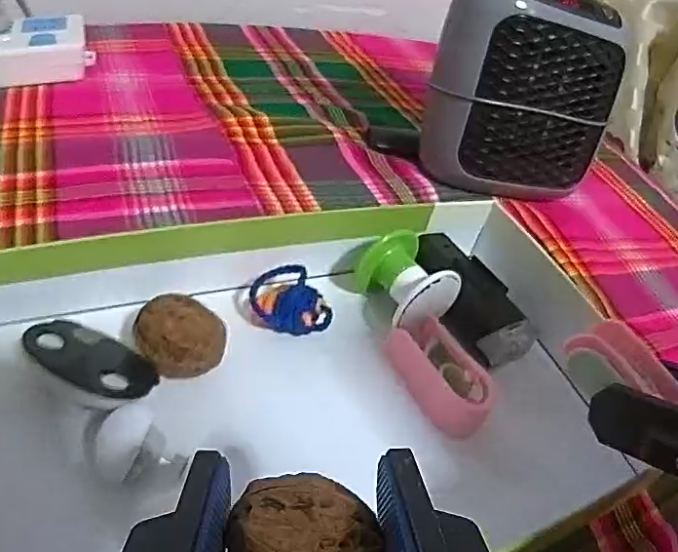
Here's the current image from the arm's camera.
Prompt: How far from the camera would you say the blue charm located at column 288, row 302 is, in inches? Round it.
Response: 9 in

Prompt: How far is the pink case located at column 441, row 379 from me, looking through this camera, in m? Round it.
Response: 0.21 m

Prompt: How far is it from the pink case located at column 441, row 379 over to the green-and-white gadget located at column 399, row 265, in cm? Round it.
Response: 5 cm

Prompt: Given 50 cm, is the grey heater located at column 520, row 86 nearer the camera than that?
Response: yes

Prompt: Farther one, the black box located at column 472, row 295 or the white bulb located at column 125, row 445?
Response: the black box

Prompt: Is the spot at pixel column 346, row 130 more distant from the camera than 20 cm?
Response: yes

